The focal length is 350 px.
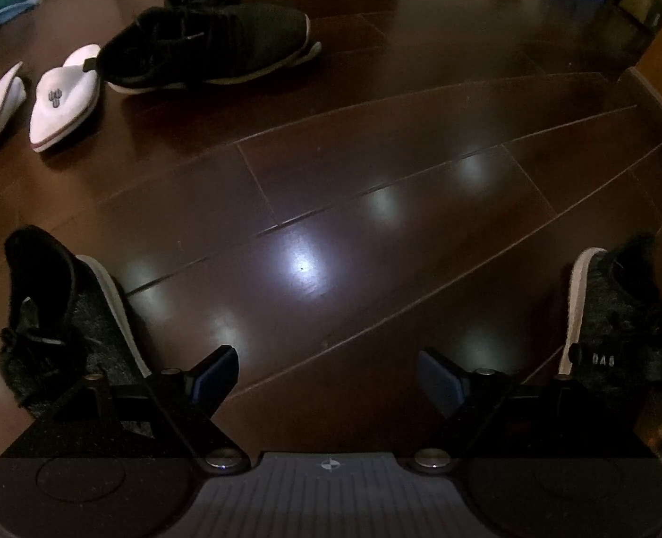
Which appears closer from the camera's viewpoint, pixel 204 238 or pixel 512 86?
pixel 204 238

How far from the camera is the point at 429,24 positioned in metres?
0.52

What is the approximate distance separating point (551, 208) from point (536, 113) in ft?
0.62

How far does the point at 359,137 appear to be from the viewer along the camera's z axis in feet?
1.22

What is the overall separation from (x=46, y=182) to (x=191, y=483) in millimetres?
442

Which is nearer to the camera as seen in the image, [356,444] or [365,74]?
[356,444]

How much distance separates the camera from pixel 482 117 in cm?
41.5

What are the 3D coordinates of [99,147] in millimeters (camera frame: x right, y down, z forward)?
(-278, -147, 341)

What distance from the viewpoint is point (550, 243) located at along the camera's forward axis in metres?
0.34

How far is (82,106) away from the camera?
336mm

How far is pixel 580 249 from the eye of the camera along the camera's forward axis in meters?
0.35

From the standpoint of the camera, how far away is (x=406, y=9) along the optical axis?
21.16 inches

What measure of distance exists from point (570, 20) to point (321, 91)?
40.69 inches

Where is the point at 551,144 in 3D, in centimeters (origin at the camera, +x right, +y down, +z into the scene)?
(31.8, -18.2, 41.7)

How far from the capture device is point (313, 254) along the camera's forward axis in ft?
1.02

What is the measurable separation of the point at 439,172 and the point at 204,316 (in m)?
0.28

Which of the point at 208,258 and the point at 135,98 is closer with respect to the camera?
the point at 208,258

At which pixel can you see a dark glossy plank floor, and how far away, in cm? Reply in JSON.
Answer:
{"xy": [377, 154], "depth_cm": 36.4}
